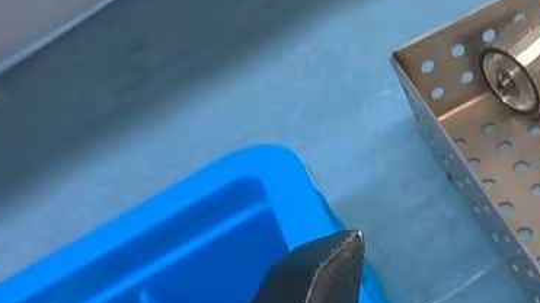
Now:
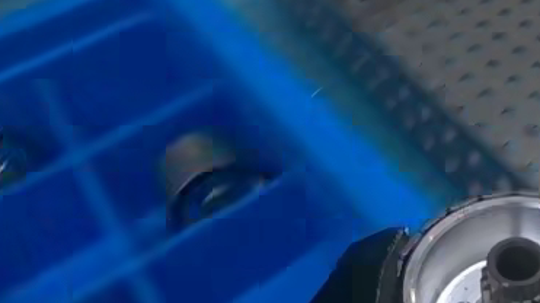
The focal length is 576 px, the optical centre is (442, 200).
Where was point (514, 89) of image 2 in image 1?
out of view
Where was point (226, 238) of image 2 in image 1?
out of view
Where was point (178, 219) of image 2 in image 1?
out of view
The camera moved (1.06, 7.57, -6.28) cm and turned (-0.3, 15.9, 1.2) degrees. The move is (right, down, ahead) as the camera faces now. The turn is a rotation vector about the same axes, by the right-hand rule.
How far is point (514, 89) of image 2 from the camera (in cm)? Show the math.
Same point in image 1: out of view, so can't triangulate
Depth by eye ≈ 25.3 cm
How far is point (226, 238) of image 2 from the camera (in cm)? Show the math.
Same point in image 1: out of view, so can't triangulate
Depth by eye ≈ 16.5 cm
